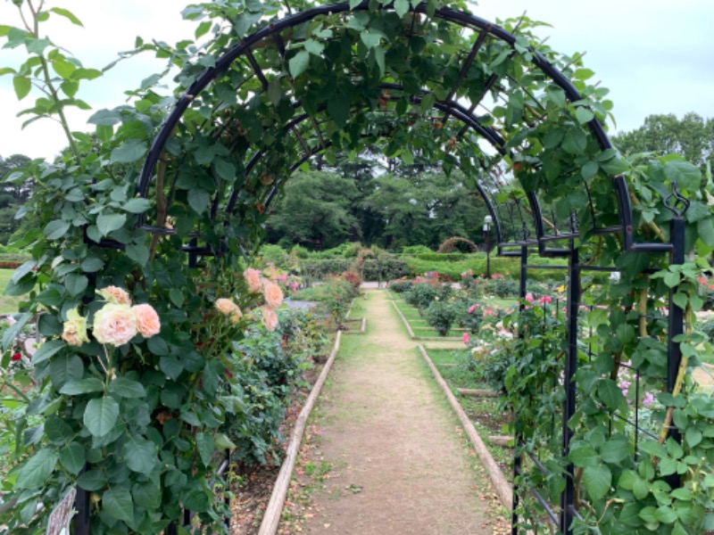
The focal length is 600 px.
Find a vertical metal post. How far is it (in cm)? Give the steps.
Location: (676, 310)
Opposite edges: (677, 214), (677, 478)
Span in pixels = 478 - 214 = 264 px
True span: about 135.1 cm
Depth = focal length * true span / span in pixels = 600 * 135.1 / 264 = 307.0 cm
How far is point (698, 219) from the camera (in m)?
3.081
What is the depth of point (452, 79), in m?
3.332
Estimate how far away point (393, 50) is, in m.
3.245
